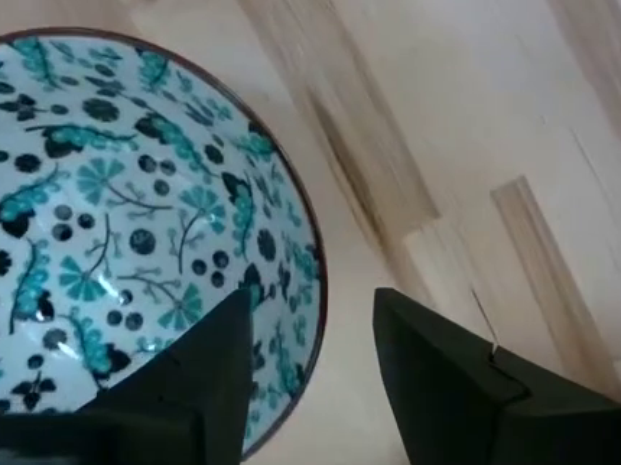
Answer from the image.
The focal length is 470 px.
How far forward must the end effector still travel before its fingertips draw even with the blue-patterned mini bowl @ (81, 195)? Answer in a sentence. Measured along the approach axis, the fingertips are short of the blue-patterned mini bowl @ (81, 195) by 0.061 metres.
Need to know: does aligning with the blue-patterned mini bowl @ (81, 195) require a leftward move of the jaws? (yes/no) Yes.
